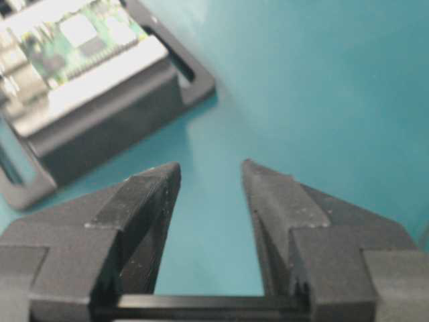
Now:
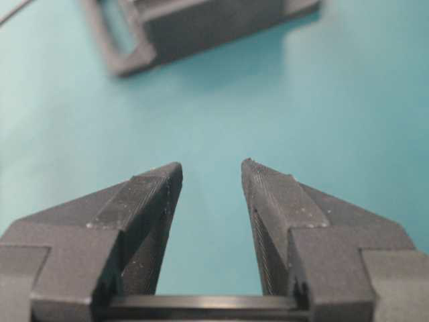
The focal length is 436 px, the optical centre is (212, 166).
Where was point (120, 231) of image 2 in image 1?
on the gripper
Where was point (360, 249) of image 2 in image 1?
on the gripper
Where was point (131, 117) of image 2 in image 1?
hidden
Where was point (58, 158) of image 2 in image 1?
out of view
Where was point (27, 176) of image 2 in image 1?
out of view
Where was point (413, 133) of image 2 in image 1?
hidden
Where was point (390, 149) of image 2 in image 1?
hidden
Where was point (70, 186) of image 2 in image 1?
out of view
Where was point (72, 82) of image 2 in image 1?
out of view
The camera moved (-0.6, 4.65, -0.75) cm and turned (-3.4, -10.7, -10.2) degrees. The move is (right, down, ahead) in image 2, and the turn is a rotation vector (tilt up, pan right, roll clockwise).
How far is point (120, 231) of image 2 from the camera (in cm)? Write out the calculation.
Match in image 1: it moves with the camera, so can't triangulate
Estimated depth: about 8.5 cm
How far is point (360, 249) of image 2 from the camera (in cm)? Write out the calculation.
Match in image 1: it moves with the camera, so can't triangulate
Estimated depth: about 8.0 cm
